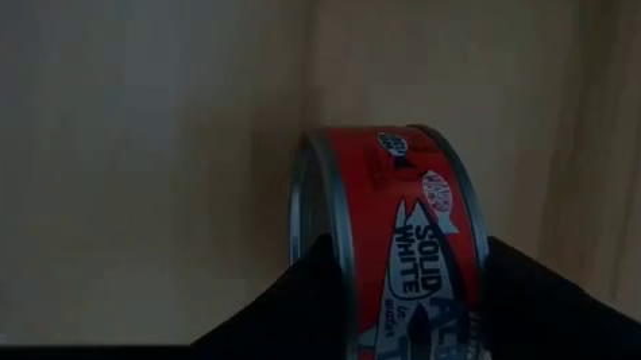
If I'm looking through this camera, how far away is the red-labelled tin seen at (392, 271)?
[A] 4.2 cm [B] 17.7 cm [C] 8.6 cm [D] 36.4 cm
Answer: C
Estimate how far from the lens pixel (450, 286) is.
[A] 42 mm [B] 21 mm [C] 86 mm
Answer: C
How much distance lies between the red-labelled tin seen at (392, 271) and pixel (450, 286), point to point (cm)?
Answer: 1.3 cm
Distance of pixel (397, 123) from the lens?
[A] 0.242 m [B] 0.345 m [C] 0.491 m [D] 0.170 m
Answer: D
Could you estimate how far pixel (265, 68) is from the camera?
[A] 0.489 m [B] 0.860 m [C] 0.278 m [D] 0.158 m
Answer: D
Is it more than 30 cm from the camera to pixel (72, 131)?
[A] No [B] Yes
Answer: A
